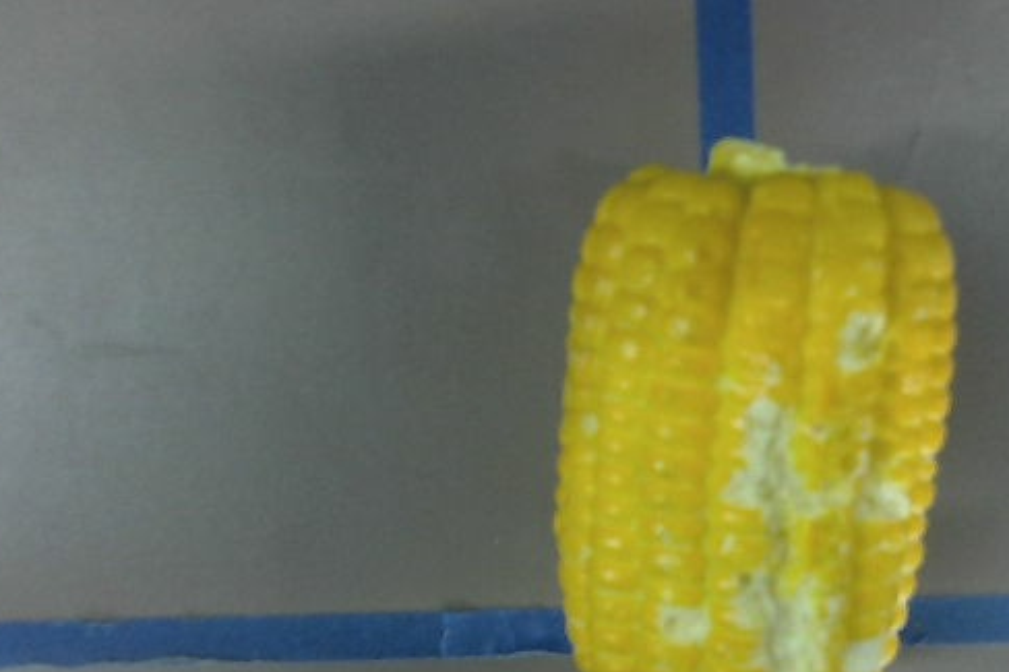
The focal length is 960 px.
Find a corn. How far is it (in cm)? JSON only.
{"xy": [766, 304], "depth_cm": 11.0}
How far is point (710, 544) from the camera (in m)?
0.114
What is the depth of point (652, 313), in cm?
11.4
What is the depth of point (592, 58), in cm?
17.5
